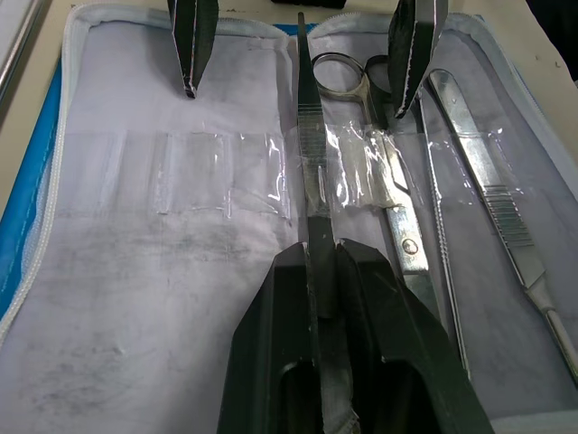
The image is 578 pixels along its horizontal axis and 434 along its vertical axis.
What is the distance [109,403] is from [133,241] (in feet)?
0.14

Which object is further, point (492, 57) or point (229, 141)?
point (492, 57)

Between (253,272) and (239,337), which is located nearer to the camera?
(239,337)

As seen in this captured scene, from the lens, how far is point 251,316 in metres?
0.07

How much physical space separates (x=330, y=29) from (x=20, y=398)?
0.16 meters

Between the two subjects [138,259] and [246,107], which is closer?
[138,259]

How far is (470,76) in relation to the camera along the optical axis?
146 millimetres

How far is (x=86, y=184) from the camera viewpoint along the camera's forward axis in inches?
4.32

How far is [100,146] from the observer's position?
4.62 inches

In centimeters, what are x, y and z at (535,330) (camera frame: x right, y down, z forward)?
(6.8, 3.2, 9.7)

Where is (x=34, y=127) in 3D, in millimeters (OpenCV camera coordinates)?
(-85, -29, 117)

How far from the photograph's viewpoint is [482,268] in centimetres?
10.5

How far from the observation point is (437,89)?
141 mm

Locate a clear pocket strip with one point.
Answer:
(226, 176)

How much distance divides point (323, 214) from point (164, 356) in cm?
5.9

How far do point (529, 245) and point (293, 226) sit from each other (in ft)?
0.24

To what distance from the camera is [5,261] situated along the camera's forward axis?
0.315 feet

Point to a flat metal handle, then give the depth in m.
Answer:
(310, 164), 0.120 m

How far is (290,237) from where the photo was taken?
0.348 ft
